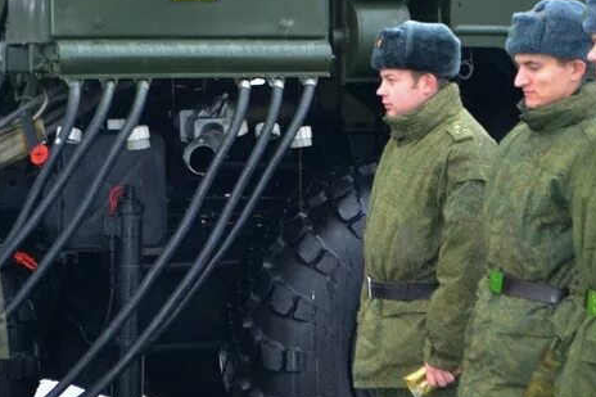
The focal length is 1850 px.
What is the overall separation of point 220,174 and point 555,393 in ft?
7.71

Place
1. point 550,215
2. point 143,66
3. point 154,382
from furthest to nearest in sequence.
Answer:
point 154,382 > point 143,66 > point 550,215

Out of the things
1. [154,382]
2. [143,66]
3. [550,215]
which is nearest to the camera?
[550,215]

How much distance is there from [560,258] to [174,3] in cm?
171

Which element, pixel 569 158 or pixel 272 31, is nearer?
pixel 569 158

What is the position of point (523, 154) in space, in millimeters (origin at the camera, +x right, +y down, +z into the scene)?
(566, -110, 4671)

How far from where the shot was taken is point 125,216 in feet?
19.4

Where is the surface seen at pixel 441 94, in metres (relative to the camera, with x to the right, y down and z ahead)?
(0.40, -0.29, 5.14)

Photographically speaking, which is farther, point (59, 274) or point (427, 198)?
point (59, 274)

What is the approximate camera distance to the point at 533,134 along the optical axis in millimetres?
4702

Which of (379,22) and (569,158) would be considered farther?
(379,22)

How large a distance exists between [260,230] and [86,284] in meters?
0.65

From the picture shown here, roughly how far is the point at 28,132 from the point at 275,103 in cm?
77

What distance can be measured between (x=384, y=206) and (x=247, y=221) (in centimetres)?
92

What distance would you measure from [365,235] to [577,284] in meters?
1.08

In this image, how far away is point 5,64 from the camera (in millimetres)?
6212

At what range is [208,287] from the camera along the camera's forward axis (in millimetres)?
6453

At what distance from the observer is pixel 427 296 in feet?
16.7

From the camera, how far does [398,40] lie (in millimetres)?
5124

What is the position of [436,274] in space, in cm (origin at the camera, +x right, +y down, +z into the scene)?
(38, 21, 507)

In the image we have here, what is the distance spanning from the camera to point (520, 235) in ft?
15.1

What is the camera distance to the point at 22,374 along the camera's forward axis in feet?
18.8

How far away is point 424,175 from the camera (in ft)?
16.6
